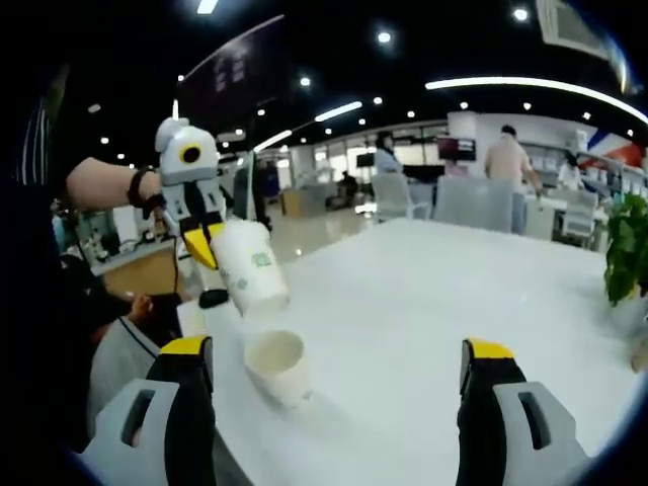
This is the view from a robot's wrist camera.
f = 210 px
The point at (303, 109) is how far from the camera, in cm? ~427.2 cm.
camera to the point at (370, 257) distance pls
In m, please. ~0.725 m.
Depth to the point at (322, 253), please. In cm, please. ~80.3 cm.
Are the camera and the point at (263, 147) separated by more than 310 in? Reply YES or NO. NO.
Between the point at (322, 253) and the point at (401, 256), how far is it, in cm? ~28.9 cm.
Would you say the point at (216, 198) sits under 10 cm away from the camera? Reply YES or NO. NO.
